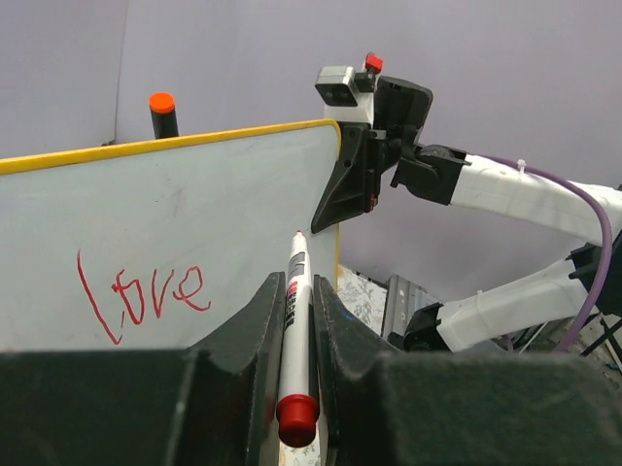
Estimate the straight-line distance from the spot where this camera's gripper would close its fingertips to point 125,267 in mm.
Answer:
128

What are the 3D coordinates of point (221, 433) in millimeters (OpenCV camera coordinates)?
(-11, 25, 48)

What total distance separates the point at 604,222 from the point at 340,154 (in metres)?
0.296

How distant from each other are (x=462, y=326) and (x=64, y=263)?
19.92 inches

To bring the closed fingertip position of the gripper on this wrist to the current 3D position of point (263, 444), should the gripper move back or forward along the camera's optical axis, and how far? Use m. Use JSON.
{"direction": "back", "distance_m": 0.078}

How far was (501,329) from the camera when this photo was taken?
1.705ft

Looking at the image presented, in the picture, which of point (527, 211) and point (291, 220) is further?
point (527, 211)

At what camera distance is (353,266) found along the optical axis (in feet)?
2.969

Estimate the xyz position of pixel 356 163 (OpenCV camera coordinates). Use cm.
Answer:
(5.7, -7.9, 41.2)

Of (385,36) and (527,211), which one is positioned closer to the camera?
(527,211)

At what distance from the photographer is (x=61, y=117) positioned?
29.19 inches

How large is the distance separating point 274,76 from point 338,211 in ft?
1.481

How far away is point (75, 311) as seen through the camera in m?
0.200

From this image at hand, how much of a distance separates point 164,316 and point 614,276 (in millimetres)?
469

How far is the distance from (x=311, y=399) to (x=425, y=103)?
0.436m

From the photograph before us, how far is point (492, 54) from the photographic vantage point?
2.046ft

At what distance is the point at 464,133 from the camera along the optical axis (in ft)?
2.277

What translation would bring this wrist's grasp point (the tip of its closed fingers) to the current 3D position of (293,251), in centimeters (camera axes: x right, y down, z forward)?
(-0.4, -1.1, 3.2)

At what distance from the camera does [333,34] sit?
68.3 centimetres

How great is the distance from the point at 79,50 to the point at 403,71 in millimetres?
604

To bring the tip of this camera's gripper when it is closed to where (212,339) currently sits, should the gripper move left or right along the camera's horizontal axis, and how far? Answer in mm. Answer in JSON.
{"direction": "left", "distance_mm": 19}

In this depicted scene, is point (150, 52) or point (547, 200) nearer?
point (547, 200)

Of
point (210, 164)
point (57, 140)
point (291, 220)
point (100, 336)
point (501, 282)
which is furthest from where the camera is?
point (501, 282)

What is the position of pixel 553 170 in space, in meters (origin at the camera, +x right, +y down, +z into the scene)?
(0.453, -0.120, 0.682)

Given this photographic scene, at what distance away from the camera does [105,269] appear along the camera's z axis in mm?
213

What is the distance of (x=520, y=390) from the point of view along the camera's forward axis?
0.032 metres

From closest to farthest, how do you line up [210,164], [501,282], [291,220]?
1. [210,164]
2. [291,220]
3. [501,282]
